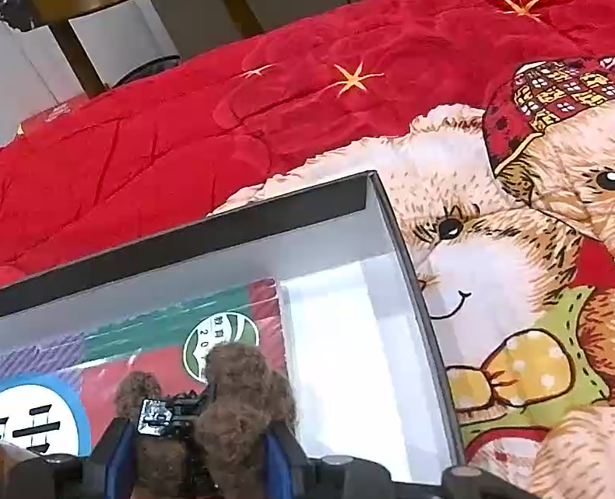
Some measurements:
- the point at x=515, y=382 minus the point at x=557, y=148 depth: -2 in
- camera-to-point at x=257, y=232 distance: 8 in
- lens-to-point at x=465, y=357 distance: 7 in
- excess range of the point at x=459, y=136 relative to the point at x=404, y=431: 3 in
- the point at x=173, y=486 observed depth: 5 in
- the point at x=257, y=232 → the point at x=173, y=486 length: 4 in
